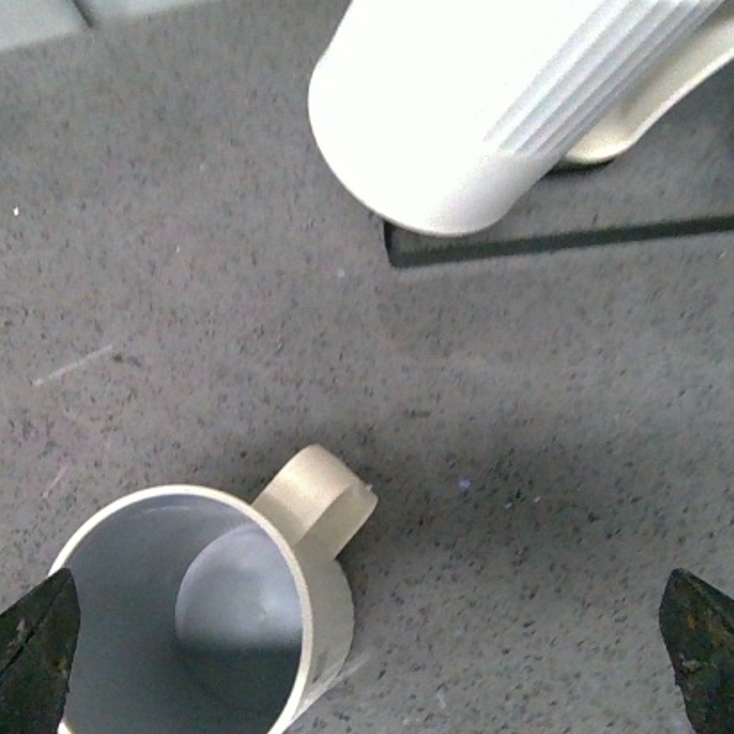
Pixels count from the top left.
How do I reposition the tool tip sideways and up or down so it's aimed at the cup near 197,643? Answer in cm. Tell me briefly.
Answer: 4.8 cm to the left and 15.0 cm down, roughly.
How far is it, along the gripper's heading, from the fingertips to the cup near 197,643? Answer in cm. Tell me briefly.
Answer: About 12.9 cm along the axis.
